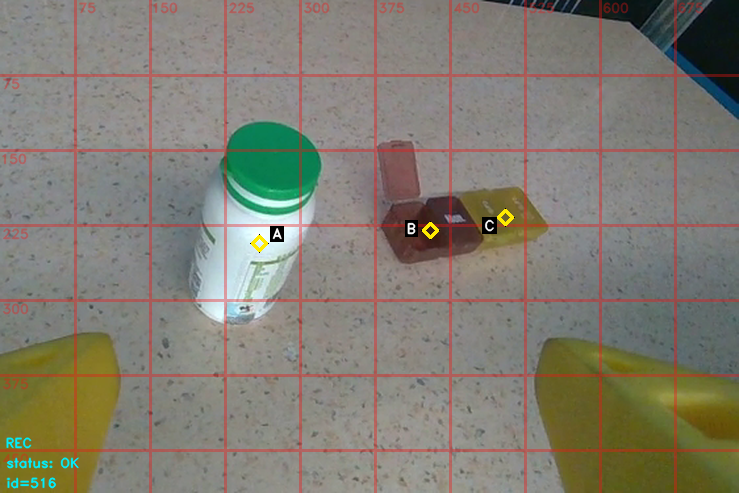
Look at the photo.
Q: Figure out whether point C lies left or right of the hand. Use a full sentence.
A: Aligning the TCP with point C requires a shift to the right.
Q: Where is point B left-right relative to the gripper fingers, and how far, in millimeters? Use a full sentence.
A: Relative to the jaws, the side-to-side position of point B is 67 millimetres right.
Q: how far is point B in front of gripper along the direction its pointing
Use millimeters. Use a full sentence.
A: Along the tool axis, point B sits beyond the tool tip by 210 millimetres.
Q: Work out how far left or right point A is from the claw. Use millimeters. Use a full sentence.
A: I need to move sideways to line up with point A, and the move is 28 millimetres left.
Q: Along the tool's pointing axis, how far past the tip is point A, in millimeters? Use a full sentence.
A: Looking down the gripper's axis, the fingertips are behind point A by 111 millimetres.
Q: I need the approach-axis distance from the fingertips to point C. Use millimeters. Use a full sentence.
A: Measured along the approach axis, the fingertips are short of point C by 234 millimetres.
